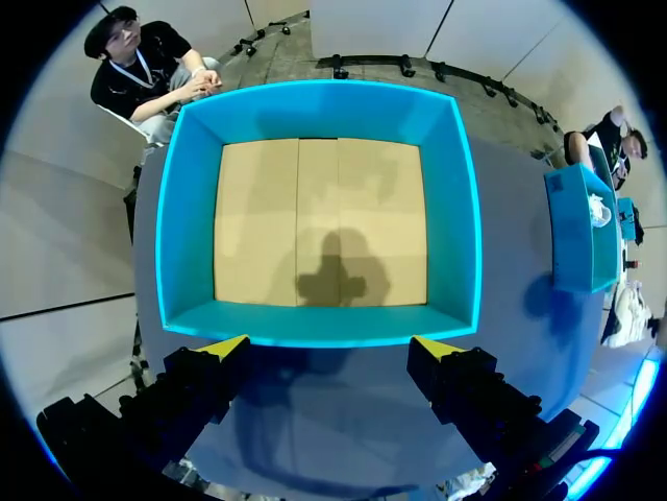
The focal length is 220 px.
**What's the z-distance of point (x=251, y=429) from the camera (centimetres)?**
The camera sees point (x=251, y=429) at a depth of 34.1 centimetres.

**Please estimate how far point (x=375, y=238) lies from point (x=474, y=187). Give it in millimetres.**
The segment joining point (x=375, y=238) and point (x=474, y=187) has a length of 172 millimetres.

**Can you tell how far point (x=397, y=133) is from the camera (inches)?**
The z-distance from the camera to point (x=397, y=133) is 12.2 inches.

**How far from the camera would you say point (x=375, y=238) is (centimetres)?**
The distance between the lens and point (x=375, y=238) is 34.0 centimetres.

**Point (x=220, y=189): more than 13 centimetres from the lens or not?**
Yes.

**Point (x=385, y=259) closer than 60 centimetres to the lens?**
Yes.

